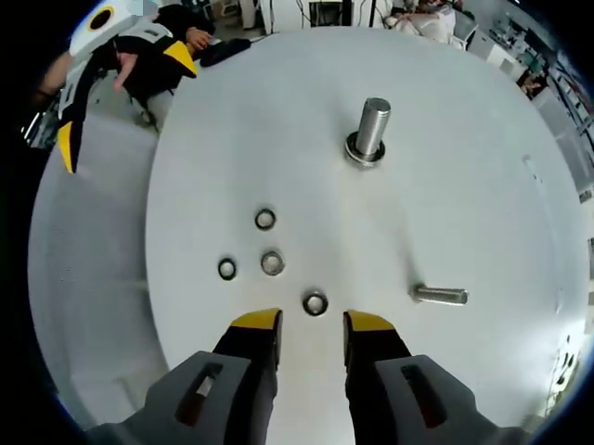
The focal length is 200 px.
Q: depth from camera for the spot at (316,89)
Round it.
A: Its depth is about 20cm.
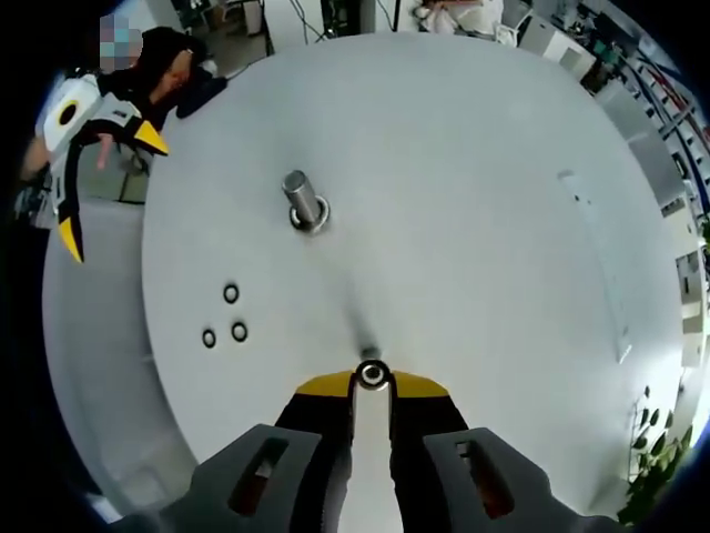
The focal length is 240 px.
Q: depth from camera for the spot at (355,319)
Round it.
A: Its depth is about 19cm.
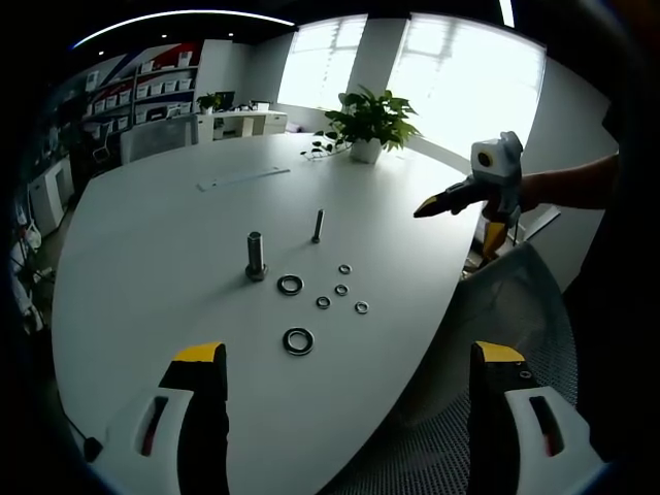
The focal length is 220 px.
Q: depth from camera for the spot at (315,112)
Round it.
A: Its depth is about 301cm.
